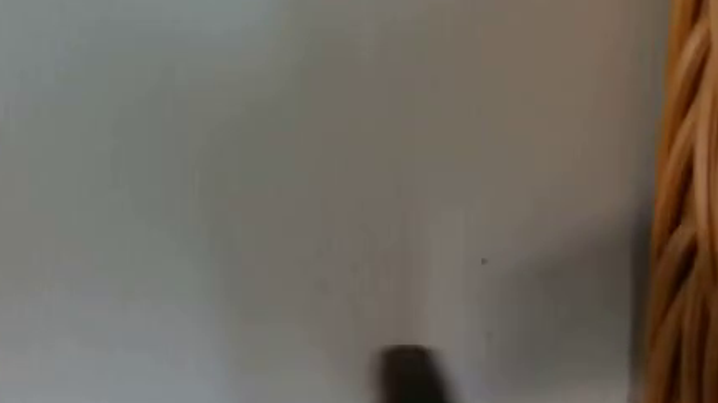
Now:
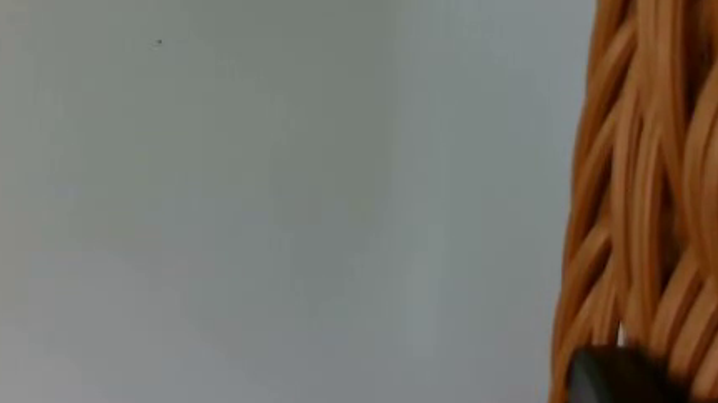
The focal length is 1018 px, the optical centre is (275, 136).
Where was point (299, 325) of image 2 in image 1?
out of view
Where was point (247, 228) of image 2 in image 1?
out of view
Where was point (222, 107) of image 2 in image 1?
out of view
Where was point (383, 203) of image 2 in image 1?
out of view
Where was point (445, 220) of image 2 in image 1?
out of view
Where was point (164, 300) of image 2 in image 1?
out of view
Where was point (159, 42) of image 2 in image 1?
out of view
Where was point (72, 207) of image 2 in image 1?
out of view
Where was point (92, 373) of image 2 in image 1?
out of view
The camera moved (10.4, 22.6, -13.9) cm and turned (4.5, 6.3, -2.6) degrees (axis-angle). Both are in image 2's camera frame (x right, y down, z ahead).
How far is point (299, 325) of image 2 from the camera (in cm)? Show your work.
In image 1: out of view, so can't triangulate
Estimated depth ~ 37.2 cm
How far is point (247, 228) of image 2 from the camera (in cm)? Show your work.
In image 1: out of view, so can't triangulate
Estimated depth ~ 35.7 cm
